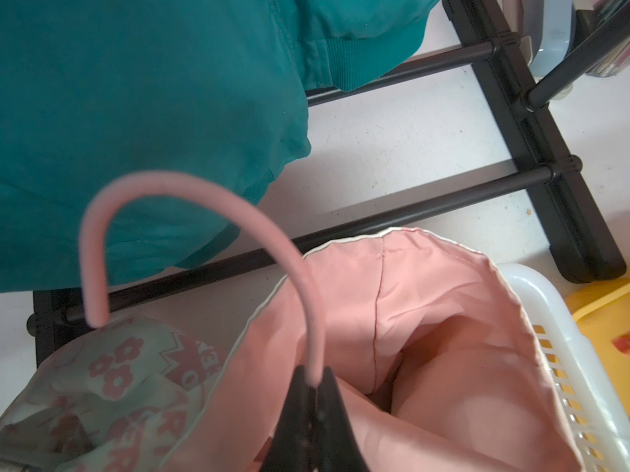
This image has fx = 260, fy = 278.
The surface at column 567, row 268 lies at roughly 303 mm from the camera.
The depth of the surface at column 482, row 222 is 315 mm.
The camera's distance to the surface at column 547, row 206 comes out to 310 mm.
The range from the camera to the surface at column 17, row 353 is 270 mm.
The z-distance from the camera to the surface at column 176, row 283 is 261 mm.
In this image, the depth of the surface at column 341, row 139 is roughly 324 mm.
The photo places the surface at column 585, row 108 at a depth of 348 mm.
